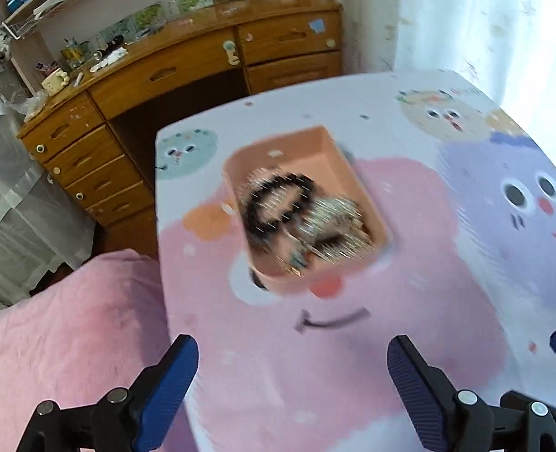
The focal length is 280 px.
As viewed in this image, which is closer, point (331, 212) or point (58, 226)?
point (331, 212)

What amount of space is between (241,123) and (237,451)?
448 mm

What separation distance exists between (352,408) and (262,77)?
94.7 centimetres

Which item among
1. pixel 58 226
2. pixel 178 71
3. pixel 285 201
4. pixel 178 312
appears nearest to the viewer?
pixel 178 312

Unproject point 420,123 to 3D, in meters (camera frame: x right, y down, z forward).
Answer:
(0.224, -0.173, 0.391)

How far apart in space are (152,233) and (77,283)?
706 millimetres

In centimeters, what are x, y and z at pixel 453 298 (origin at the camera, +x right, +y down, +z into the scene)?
(18.1, 6.9, 24.1)

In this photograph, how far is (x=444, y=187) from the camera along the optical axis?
31.8cm

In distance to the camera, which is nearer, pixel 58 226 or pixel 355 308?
pixel 355 308

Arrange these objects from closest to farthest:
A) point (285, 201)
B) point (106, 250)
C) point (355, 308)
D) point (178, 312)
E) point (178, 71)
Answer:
point (355, 308), point (178, 312), point (285, 201), point (178, 71), point (106, 250)

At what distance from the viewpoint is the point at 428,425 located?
0.06 metres

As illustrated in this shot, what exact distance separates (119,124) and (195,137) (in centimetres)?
64.1

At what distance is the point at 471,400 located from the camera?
58 mm

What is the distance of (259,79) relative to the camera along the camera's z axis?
86.7 centimetres

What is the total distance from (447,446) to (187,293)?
0.930 feet

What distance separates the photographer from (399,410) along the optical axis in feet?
0.64

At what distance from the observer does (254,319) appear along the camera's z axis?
264 mm

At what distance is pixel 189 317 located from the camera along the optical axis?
0.900 feet

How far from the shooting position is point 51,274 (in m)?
1.10

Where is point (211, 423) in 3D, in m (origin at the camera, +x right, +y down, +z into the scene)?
(-0.065, 0.183, 0.211)

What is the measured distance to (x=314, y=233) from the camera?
261 mm

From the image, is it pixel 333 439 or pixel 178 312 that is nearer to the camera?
pixel 333 439

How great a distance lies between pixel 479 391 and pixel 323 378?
0.531ft
